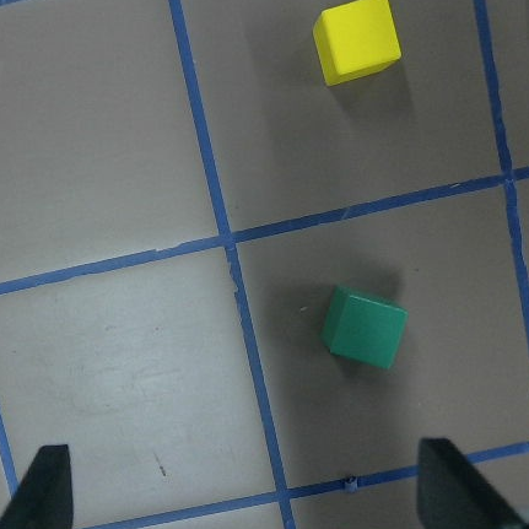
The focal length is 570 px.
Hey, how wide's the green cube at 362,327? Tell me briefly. The breadth of the green cube at 362,327 is about 6.0 cm.
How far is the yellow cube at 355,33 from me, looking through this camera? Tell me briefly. The range from the camera to the yellow cube at 355,33 is 42.4 cm.
